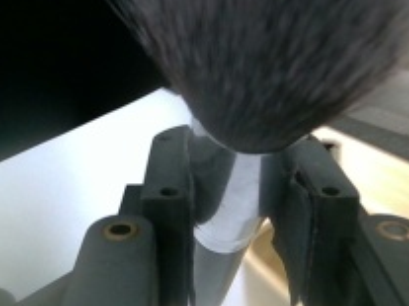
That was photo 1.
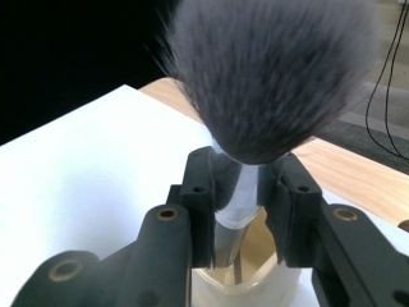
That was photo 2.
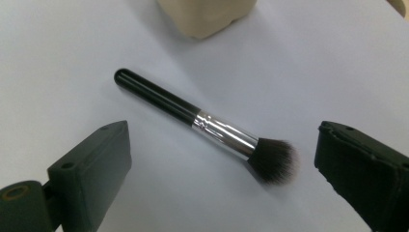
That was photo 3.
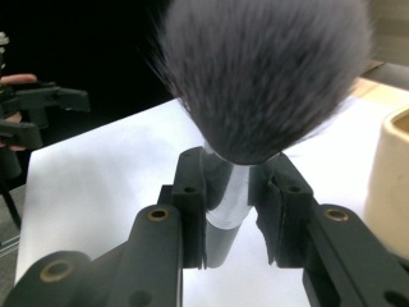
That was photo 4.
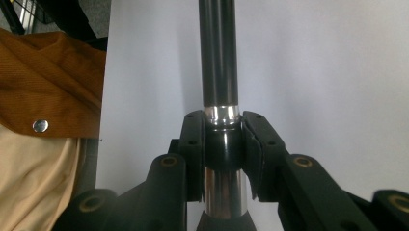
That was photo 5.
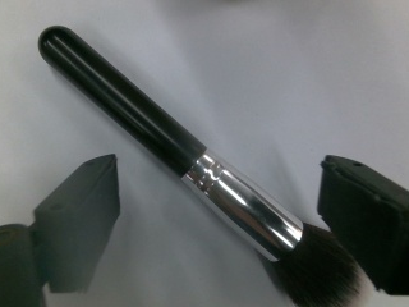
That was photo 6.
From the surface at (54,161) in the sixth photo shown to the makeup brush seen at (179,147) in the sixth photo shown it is 5.7 centimetres.
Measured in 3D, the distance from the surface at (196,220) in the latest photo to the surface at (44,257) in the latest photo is 7.2 centimetres.
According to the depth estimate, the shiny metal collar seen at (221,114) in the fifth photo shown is 8.3 centimetres from the camera.
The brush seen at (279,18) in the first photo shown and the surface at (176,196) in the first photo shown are 3.5 centimetres apart.
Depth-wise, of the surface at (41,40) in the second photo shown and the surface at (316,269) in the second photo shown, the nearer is the surface at (316,269) in the second photo shown.
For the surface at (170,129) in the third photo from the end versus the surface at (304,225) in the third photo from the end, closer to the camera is the surface at (304,225) in the third photo from the end.
